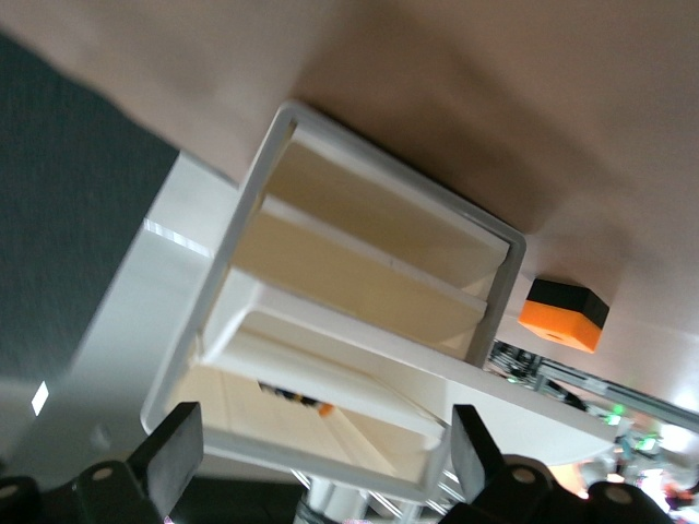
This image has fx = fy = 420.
Operator: Say which is nearer to the lens: point (436,403) or point (524,143). Format: JSON
Robot: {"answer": "point (524,143)"}
Operator: So how far is point (429,240) from point (296,438) in inches? Format: JSON
Robot: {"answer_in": 9.5}
Operator: Which has the larger depth value, point (536,242) or point (679,59)? Format: JSON
Robot: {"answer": "point (536,242)"}
Operator: what depth is point (296,438) at
In inches, please. Format: JSON
Robot: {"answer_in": 15.9}
